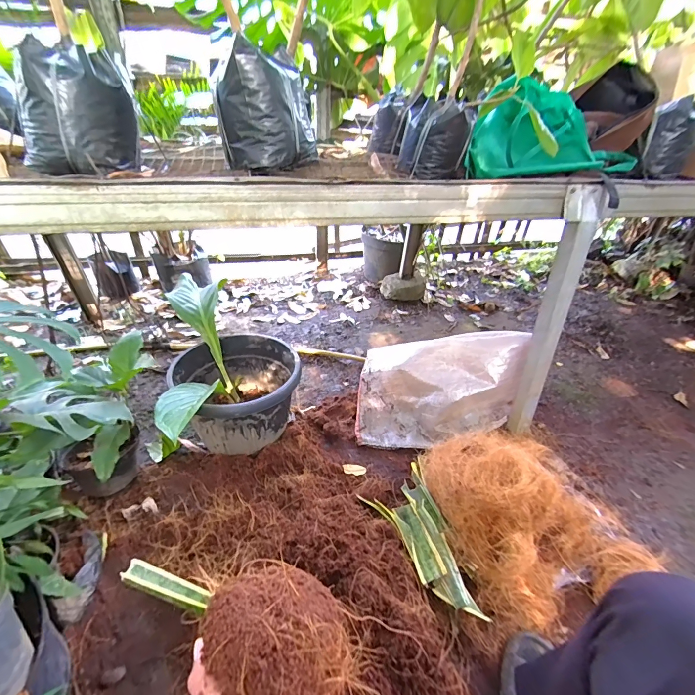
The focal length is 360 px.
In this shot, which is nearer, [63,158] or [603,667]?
[603,667]

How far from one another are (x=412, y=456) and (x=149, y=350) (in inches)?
42.16

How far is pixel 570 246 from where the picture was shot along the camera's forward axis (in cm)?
82.7

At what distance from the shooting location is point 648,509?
919 mm

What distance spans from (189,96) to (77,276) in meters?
0.841

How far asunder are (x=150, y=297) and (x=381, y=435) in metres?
1.379

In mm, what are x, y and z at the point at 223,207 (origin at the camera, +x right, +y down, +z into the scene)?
(-219, -246, 634)

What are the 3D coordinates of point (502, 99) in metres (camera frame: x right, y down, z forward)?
(0.333, -0.532, 0.773)

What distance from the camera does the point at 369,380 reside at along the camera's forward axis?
3.752 ft

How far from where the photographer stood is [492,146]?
85.5 cm

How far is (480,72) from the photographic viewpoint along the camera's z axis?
5.232 feet

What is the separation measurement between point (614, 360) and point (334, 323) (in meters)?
1.197

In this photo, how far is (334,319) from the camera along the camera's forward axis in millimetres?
1703

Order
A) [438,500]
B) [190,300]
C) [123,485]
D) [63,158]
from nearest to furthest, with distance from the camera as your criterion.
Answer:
[63,158]
[438,500]
[123,485]
[190,300]

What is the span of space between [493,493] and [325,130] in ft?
5.681

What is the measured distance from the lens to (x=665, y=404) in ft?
4.177

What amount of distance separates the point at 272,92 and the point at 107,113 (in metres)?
0.292

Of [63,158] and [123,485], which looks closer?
[63,158]

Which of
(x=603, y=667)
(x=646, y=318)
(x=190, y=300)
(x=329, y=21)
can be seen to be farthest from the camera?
(x=646, y=318)

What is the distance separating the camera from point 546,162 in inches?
32.77

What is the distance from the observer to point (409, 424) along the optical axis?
3.572 ft

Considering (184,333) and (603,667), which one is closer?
(603,667)

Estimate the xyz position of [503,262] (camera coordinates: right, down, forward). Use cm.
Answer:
(104.1, -56.7, 239.5)
